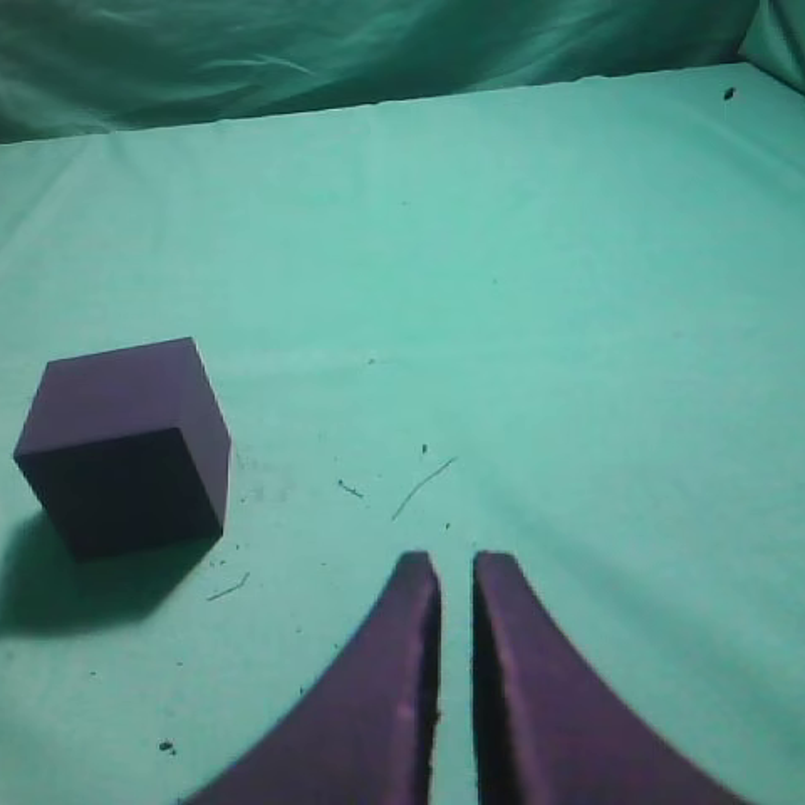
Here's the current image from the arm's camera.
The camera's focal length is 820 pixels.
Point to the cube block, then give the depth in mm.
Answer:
(126, 441), 266 mm
